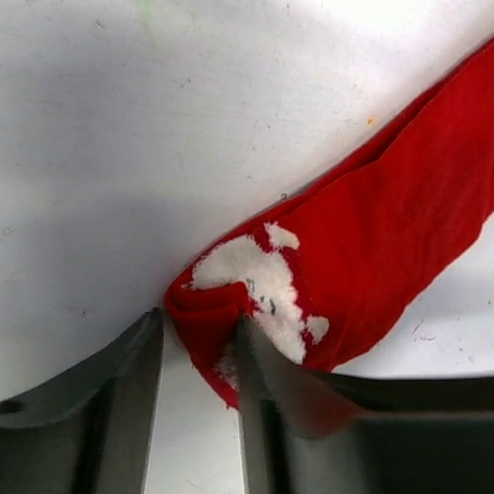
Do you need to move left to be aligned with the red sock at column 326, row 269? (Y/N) N
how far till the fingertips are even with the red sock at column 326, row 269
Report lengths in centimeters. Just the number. 2.7
